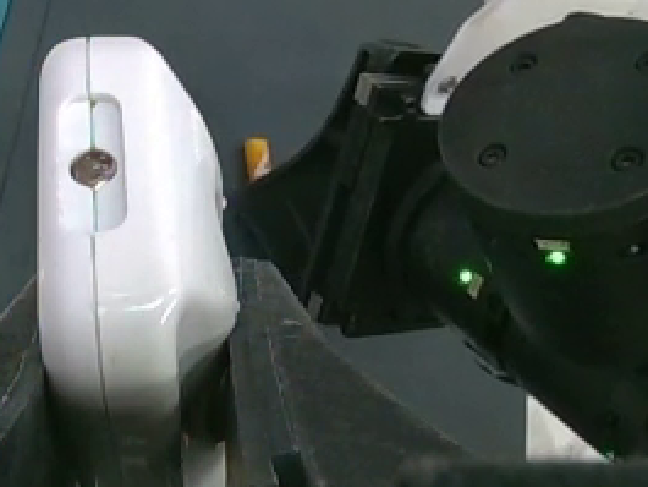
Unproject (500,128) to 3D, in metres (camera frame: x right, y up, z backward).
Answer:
(0.037, 0.025, -0.210)

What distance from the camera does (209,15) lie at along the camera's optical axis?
0.425m

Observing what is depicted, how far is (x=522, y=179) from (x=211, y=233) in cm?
10.6

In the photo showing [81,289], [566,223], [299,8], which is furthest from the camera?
[299,8]

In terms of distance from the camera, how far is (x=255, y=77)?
433 millimetres

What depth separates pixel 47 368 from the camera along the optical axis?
0.100m

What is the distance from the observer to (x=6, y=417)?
8.5cm

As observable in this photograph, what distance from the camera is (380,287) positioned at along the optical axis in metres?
0.326

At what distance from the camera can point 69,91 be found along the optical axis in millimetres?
107

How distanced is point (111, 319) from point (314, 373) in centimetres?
2.2

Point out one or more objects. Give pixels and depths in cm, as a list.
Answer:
- white remote control [130,214]: 9.9 cm

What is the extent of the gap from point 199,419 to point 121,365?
0.021 m

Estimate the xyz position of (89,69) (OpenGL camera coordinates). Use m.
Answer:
(-0.027, 0.020, -0.109)

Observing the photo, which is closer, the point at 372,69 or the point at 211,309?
the point at 211,309

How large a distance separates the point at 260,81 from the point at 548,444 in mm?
259

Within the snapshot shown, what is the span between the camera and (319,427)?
8.7 cm

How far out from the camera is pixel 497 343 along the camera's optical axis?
281mm

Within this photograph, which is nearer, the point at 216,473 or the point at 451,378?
the point at 216,473
